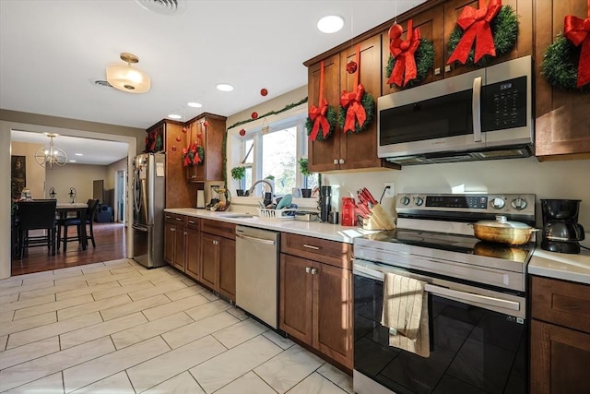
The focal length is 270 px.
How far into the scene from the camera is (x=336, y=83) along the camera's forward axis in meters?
2.09

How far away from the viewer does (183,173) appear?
432cm

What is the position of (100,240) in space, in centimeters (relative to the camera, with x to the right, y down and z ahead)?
(-463, 103, 642)

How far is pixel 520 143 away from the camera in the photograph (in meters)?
1.26

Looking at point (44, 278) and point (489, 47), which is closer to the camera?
point (489, 47)

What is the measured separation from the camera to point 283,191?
10.4ft

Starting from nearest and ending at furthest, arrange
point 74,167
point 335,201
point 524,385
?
point 524,385, point 335,201, point 74,167

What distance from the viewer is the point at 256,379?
1.65 m

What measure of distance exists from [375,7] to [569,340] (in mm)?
1865

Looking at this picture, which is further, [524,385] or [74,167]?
[74,167]

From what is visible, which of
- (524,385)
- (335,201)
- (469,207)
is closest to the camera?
(524,385)

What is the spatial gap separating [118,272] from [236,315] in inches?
92.8

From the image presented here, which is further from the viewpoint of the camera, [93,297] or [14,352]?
[93,297]

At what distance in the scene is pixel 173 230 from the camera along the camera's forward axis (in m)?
3.75

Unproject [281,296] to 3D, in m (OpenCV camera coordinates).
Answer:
(-0.10, 0.75, 2.04)

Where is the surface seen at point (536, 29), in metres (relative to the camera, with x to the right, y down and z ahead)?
(1.13, -0.79, 1.26)

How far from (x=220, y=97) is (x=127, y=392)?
2844 millimetres

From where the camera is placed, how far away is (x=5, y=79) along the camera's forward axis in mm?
2719

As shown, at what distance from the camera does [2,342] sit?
202 centimetres

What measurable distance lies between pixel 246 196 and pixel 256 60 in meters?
1.75

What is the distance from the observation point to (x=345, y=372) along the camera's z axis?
1693 millimetres

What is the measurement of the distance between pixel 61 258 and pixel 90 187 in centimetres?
851

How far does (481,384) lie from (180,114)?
4245 millimetres
